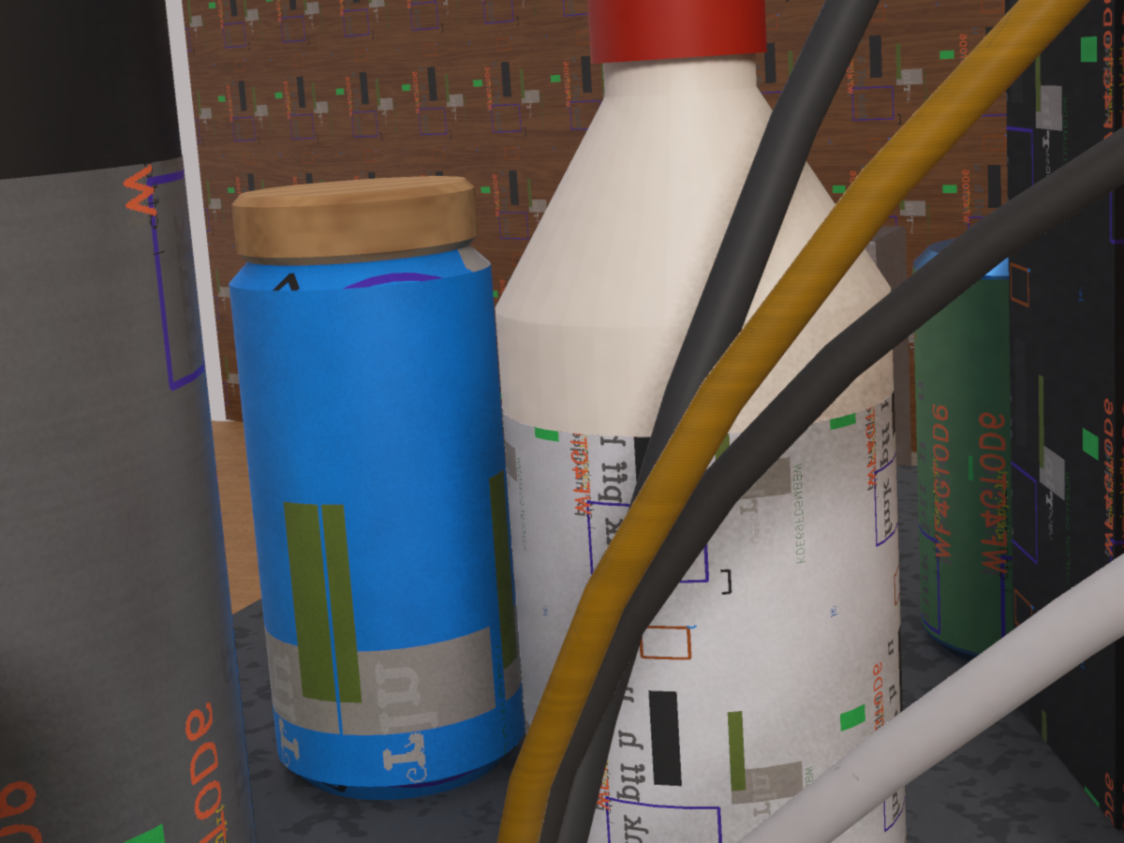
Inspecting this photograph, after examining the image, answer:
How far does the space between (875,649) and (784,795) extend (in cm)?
2.9

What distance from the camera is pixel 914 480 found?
668mm

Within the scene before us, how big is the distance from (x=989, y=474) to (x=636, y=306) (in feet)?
0.66

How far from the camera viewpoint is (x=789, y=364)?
0.900 ft

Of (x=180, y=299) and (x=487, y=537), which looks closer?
(x=180, y=299)

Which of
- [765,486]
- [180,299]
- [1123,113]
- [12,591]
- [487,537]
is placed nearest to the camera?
[12,591]

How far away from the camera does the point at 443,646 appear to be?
394mm

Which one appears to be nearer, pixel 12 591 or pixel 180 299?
pixel 12 591

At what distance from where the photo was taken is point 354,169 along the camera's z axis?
16.641 ft

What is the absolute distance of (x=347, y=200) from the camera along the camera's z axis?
37.3cm

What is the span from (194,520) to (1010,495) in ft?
0.84

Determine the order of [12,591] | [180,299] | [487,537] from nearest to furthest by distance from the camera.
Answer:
[12,591], [180,299], [487,537]

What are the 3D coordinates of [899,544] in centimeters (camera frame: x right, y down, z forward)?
(11.4, 4.1, 58.3)

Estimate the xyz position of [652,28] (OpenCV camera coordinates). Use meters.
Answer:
(0.015, -0.064, 0.281)

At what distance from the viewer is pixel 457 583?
39.4cm

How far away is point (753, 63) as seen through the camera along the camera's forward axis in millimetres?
292

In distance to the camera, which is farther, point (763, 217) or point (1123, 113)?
point (1123, 113)

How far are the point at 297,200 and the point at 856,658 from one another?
0.16 metres

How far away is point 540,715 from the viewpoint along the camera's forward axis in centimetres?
18.8

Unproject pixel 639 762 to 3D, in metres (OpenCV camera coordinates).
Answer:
(0.013, 0.057, 0.288)

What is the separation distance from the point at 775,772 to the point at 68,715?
11.7 centimetres

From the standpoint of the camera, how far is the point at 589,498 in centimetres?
28.3

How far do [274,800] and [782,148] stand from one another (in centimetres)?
23.5
